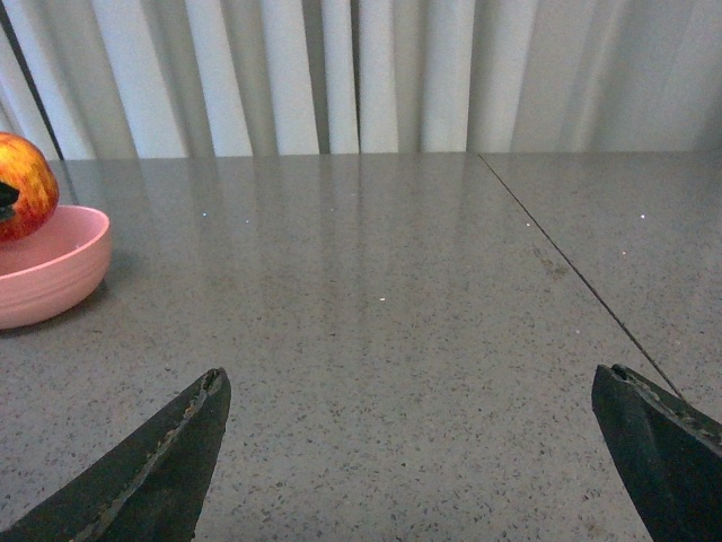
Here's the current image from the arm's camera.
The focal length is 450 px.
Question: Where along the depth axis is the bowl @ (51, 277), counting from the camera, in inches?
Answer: 11.5 in

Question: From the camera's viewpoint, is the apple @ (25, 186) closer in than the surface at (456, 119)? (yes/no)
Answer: Yes

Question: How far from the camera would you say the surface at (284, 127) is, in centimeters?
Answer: 71.0 cm

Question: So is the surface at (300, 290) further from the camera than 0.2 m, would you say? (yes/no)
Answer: Yes

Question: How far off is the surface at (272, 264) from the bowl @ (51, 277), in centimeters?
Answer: 16.8 cm

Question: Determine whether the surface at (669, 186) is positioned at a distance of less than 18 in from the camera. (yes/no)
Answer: No

